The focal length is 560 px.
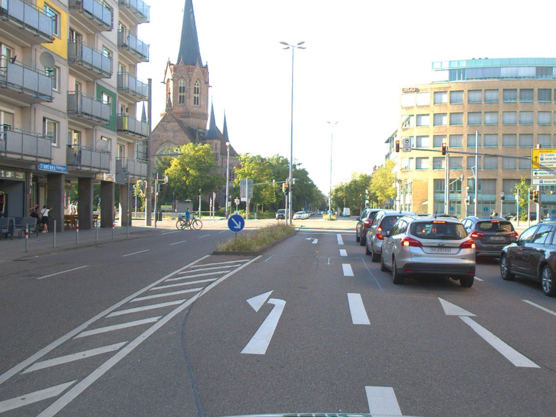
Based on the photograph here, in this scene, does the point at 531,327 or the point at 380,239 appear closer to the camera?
the point at 531,327

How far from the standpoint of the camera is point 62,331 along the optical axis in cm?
733

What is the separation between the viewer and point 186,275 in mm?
13307

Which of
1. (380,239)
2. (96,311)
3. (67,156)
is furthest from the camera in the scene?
(67,156)

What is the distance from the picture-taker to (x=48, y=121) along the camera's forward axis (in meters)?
29.9

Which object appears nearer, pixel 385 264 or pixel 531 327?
pixel 531 327

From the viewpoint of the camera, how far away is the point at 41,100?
27.2 meters

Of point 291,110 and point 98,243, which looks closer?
point 98,243

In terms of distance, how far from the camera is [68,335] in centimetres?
708

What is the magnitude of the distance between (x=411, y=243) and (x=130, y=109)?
1372 inches

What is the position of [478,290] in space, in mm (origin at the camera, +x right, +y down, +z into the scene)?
(4266, 1658, 11797)

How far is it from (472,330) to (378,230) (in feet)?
34.9

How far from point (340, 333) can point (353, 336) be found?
23 centimetres

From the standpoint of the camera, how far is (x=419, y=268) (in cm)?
1164

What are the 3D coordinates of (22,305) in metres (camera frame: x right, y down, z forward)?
(-4.17, 1.52, 9.34)

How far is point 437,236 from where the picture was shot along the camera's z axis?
1169cm

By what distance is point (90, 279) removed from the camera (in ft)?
42.2

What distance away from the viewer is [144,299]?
9.80m

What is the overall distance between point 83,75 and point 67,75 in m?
2.34

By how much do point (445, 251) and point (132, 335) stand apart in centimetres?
705

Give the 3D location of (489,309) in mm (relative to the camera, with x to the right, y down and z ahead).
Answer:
(3608, 1635, 9440)

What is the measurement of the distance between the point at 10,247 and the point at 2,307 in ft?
43.8

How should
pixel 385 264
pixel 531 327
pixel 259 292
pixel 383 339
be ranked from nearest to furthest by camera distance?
1. pixel 383 339
2. pixel 531 327
3. pixel 259 292
4. pixel 385 264
